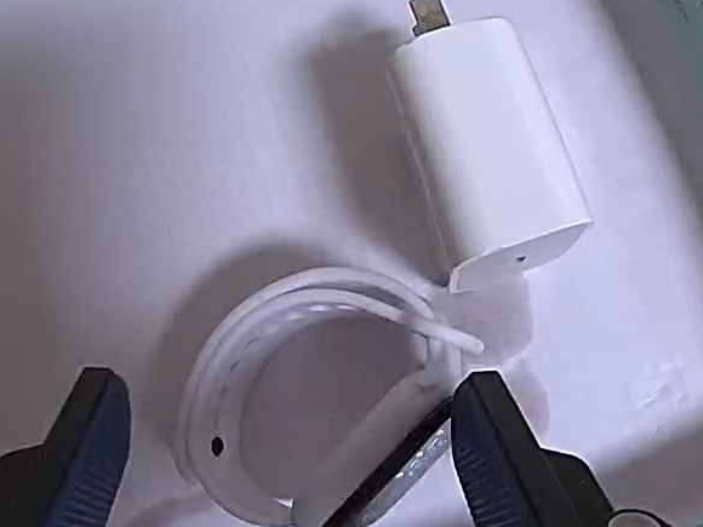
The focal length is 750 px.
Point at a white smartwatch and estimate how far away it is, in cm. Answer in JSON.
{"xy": [400, 436], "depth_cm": 12.0}
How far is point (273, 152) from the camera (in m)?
0.177
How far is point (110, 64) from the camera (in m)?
0.193
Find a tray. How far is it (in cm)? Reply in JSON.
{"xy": [118, 49], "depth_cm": 19.4}
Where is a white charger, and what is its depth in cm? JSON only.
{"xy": [495, 169], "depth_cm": 12.3}
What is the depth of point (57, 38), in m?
0.199
